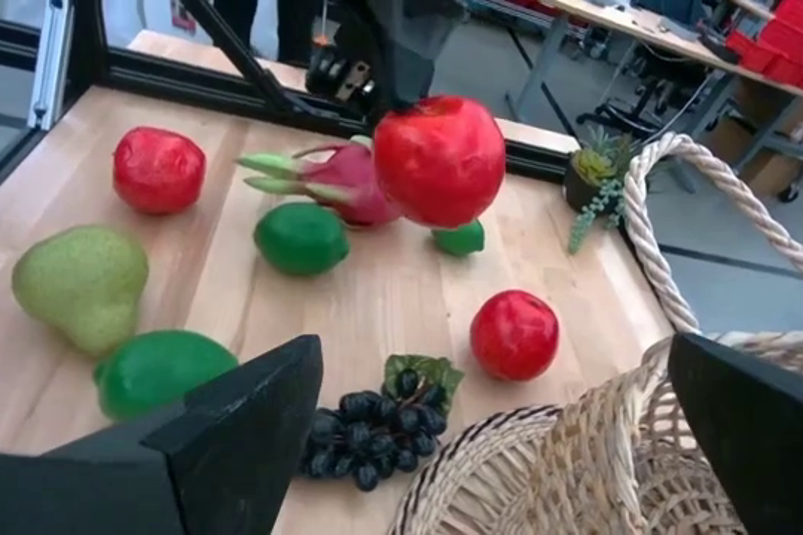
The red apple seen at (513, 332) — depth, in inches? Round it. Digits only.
16

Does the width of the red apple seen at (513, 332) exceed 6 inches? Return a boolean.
False

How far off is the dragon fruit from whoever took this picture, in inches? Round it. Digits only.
19

